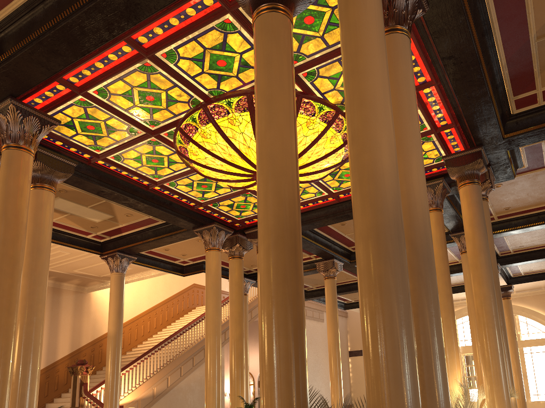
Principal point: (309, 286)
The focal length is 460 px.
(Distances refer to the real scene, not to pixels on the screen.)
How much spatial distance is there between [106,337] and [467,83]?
15.4 meters

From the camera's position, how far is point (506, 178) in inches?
349

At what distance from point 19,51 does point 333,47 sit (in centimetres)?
350

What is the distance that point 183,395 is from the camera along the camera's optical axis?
15.0 metres

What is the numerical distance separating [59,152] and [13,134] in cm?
164

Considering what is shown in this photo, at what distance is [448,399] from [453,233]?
29.2 feet

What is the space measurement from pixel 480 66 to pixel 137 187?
6.27 metres

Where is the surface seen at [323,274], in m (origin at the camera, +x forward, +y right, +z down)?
(13.68, 0.44, -0.35)

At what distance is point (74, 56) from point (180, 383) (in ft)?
37.6

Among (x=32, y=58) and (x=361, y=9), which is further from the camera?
(x=32, y=58)

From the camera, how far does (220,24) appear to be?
17.0ft

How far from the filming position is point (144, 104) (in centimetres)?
649

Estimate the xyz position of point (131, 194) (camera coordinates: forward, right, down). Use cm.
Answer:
(873, -338, -174)

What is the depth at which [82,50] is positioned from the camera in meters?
5.05

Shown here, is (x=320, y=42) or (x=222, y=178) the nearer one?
(x=320, y=42)

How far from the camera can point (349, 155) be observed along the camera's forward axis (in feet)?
11.1

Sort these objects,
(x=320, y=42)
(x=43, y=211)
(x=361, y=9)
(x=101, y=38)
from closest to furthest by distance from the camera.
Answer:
1. (x=361, y=9)
2. (x=101, y=38)
3. (x=320, y=42)
4. (x=43, y=211)

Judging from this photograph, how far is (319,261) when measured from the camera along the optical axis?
13650 mm

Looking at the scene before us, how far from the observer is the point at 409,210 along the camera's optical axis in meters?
3.91

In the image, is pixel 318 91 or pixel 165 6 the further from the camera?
pixel 318 91

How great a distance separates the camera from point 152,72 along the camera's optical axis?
5.86 meters

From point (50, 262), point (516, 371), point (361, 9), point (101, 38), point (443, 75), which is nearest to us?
point (361, 9)

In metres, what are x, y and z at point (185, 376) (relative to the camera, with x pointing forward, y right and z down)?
(15.19, -4.01, 2.96)
